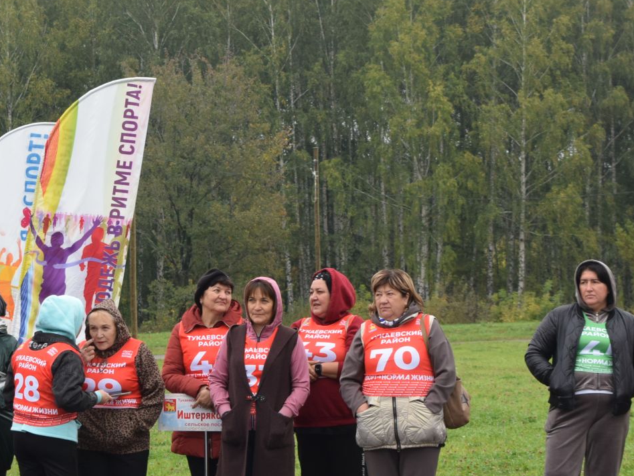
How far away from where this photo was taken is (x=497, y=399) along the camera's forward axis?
2297 centimetres

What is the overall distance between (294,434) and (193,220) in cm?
4783

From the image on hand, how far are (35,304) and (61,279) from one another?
32 cm

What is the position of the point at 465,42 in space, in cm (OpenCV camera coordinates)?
(672, -884, 6346)

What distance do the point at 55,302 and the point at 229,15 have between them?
5639cm

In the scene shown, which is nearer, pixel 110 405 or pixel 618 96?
pixel 110 405

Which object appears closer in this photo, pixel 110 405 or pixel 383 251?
pixel 110 405

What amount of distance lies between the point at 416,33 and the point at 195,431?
5181 cm

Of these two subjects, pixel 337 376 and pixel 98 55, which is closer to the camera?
pixel 337 376

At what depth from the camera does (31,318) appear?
12300 millimetres

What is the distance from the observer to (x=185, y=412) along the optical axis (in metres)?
8.85

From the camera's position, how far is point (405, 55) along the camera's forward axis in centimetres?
5925

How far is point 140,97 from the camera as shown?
12.7 metres

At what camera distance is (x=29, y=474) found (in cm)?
828

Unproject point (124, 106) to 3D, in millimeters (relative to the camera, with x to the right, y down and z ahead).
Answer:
(-1761, -1206, 12656)

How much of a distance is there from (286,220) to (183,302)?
7965mm

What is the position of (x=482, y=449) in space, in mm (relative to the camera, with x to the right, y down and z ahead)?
(1931, 2471, 16263)

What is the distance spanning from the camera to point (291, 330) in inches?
342

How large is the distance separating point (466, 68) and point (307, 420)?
53.4 metres

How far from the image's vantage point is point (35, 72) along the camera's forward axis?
63.0 m

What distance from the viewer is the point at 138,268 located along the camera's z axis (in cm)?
6248
